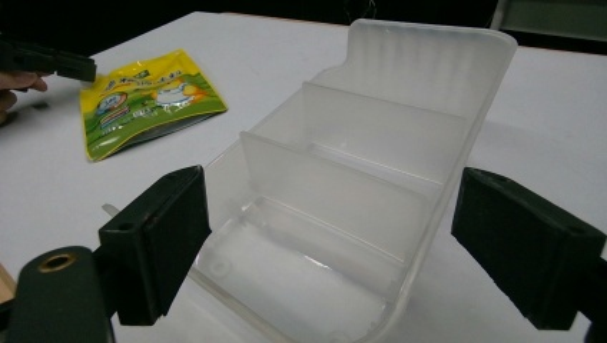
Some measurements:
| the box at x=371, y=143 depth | 25 centimetres |
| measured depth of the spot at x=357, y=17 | 180 centimetres |
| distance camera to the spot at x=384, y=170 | 25 centimetres |
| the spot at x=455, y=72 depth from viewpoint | 23 centimetres |
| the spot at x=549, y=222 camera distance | 7 centimetres |
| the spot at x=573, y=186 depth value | 22 centimetres |
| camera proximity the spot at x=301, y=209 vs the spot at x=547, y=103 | The spot at x=301, y=209 |
